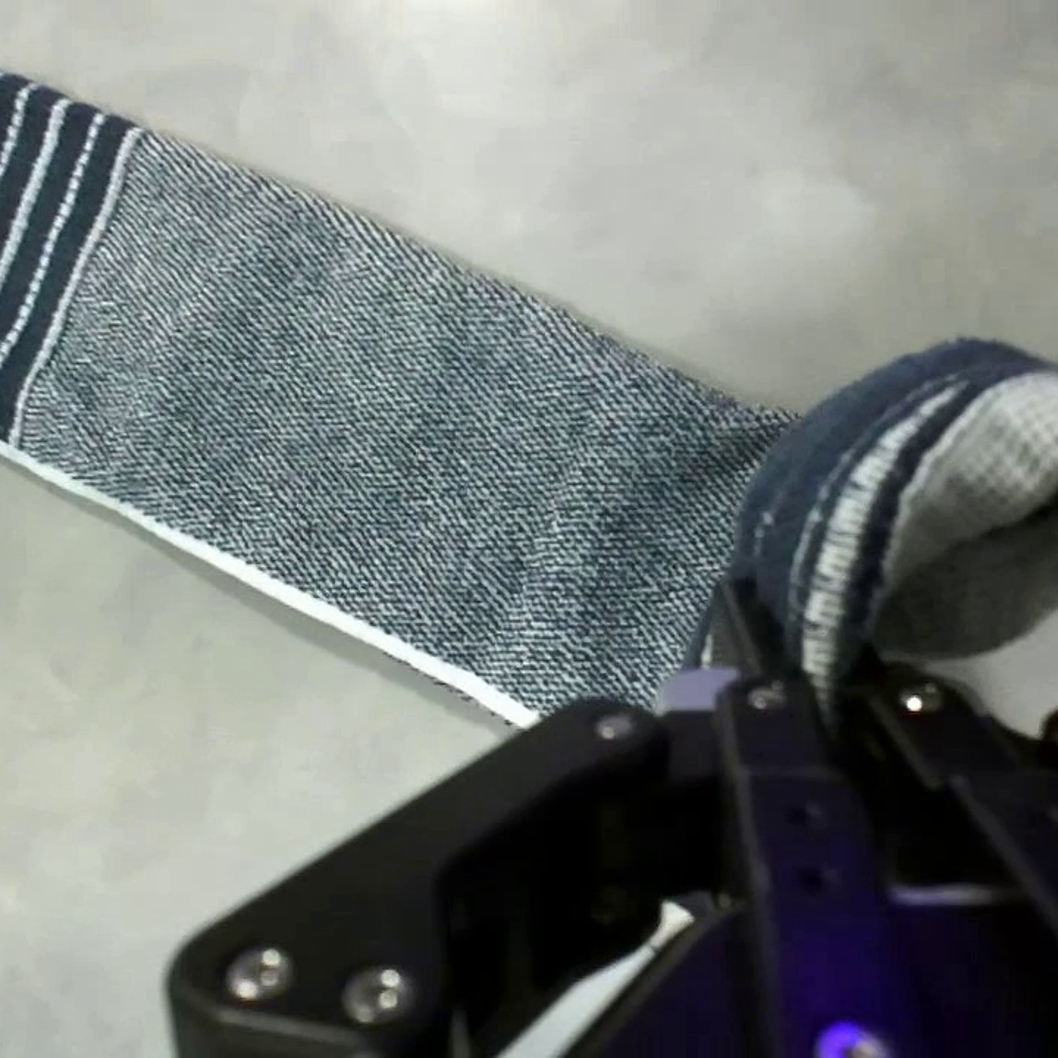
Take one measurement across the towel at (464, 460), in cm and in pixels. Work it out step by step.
Real size ≈ 15.2 cm
Endpoints: (408, 665), (513, 285)
Size in the image = √((513 - 408)² + (665 - 285)²) = 394 px
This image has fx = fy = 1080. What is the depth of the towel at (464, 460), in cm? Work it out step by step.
Depth = focal length · real size / size in the image = 1080 · 15.2 / 394 = 41.7 cm
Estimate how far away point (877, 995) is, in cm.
7.5
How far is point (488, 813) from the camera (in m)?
0.105
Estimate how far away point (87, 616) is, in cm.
46.3
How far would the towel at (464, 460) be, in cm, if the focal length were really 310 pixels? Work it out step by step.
Depth = focal length · real size / size in the image = 310 · 15.2 / 394 = 12.0 cm
